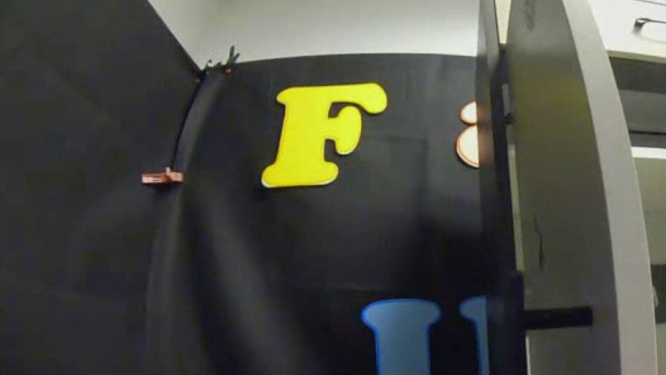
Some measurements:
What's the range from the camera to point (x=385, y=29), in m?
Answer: 1.115
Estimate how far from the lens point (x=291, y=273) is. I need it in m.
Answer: 0.811
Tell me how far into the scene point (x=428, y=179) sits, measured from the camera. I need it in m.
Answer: 0.849
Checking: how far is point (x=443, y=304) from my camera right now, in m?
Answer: 0.740
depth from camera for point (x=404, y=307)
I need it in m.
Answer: 0.752
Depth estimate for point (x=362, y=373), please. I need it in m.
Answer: 0.715
